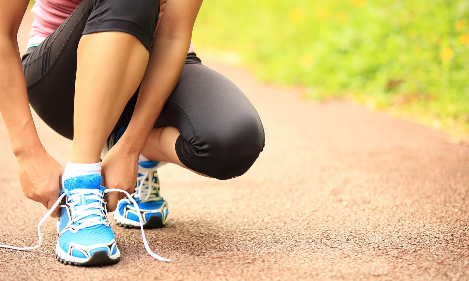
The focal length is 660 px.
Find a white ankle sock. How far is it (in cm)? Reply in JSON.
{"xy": [80, 170], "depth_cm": 109.9}
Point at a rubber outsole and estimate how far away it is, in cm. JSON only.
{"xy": [93, 261], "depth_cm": 107.4}
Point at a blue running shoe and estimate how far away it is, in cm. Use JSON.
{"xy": [85, 224], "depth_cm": 109.3}
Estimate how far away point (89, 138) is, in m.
1.093
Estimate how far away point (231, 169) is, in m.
1.138
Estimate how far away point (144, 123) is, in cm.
114.9
